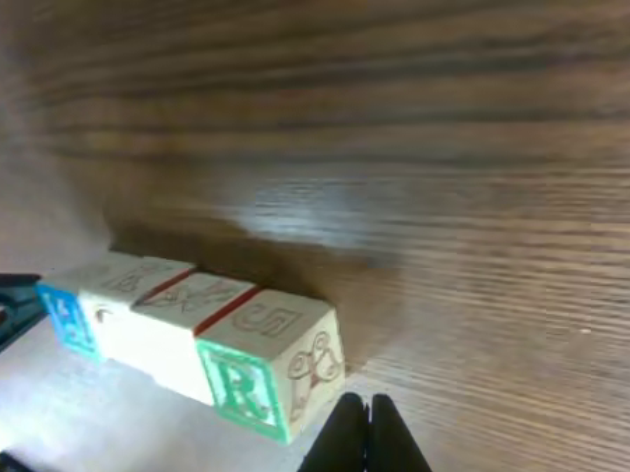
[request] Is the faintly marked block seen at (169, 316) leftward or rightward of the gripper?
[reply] left
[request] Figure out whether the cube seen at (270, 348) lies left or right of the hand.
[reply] left
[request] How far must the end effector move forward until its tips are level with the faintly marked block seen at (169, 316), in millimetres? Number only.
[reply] 43
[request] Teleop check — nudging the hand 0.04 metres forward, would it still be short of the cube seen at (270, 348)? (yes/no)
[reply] No
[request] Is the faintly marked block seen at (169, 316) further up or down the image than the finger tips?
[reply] Up
